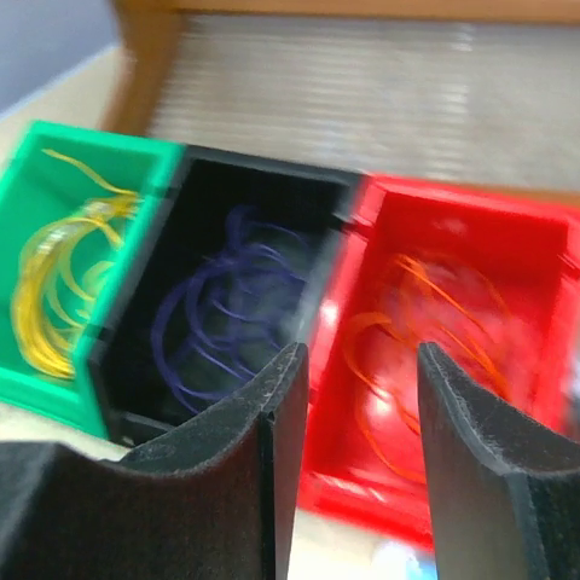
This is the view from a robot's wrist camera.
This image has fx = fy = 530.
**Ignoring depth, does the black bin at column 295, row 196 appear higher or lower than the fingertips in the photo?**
higher

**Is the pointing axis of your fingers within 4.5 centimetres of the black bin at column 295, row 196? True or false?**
false

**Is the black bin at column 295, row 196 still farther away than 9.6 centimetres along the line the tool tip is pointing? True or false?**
true

